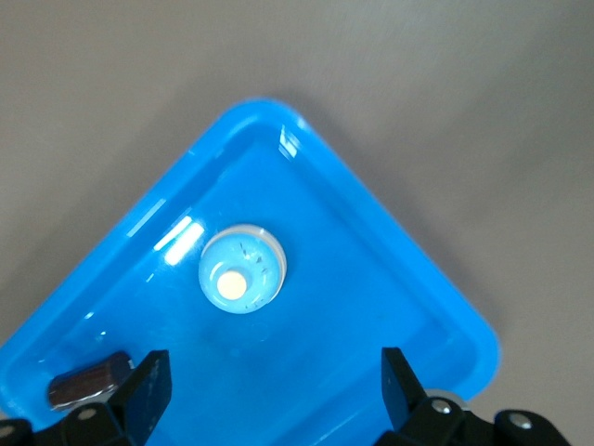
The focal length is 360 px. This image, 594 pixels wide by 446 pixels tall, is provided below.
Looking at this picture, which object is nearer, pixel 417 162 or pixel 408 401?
pixel 408 401

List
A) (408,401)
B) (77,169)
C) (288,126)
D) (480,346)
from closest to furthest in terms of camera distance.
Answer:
(408,401), (288,126), (480,346), (77,169)

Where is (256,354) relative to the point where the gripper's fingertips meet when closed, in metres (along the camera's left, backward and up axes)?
(0.024, -0.128, -0.046)

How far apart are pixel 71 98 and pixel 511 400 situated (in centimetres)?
41.8

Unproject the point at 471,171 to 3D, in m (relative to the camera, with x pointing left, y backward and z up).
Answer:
(-0.124, -0.257, 0.038)

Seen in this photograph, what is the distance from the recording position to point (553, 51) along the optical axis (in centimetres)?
23.9

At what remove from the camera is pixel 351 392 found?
0.965ft

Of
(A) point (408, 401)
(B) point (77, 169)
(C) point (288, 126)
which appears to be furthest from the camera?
(B) point (77, 169)

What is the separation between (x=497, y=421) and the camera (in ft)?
0.316

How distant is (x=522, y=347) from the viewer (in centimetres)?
28.1

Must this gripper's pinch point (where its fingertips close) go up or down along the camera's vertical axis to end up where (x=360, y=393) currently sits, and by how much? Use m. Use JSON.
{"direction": "down", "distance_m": 0.079}

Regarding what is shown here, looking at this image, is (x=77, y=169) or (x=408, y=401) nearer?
(x=408, y=401)

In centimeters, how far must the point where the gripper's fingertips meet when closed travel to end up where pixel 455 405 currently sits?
8.3

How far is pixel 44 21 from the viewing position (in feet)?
0.837

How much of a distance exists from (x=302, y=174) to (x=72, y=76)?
183 mm

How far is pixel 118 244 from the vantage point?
24.4 cm

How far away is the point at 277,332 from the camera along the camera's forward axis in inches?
11.30

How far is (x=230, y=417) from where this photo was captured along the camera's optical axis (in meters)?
0.306

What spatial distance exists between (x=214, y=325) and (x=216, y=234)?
0.265 ft

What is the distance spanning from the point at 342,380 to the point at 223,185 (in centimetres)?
18.3

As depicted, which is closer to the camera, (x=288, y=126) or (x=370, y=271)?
(x=288, y=126)

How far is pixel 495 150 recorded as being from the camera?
25.3cm

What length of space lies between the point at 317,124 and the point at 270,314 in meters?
0.150

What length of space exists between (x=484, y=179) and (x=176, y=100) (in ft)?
0.753

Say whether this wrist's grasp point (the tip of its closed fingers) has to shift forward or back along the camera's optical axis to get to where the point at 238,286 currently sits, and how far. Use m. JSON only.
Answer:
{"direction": "forward", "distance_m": 0.071}

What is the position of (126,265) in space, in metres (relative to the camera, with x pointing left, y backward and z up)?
(0.131, -0.272, -0.031)

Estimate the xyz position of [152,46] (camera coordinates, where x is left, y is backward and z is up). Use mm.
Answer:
(104, -253, 126)
